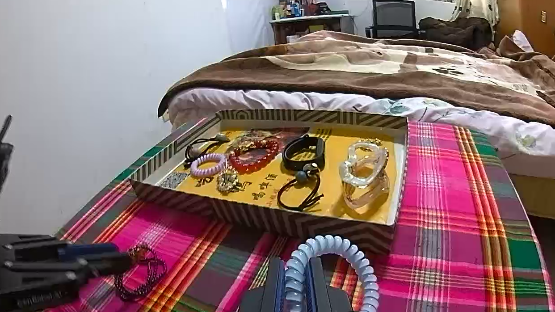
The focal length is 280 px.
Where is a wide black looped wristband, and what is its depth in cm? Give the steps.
Pixel: (307, 142)
Edges: (282, 153), (324, 152)
Span in the image = sqrt((324 - 282)^2 + (153 - 152)^2) = 42 px
True span ≈ 5.4 cm
Depth = focal length * true span / span in the image = 280 * 5.4 / 42 = 36.0 cm
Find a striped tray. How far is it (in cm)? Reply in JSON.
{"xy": [374, 237], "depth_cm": 21.1}
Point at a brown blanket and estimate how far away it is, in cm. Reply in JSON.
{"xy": [508, 82], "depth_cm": 85.8}
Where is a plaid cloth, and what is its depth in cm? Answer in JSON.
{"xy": [464, 271], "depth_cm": 19.0}
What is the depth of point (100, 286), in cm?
22.0
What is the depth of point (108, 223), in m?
0.303
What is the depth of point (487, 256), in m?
0.195
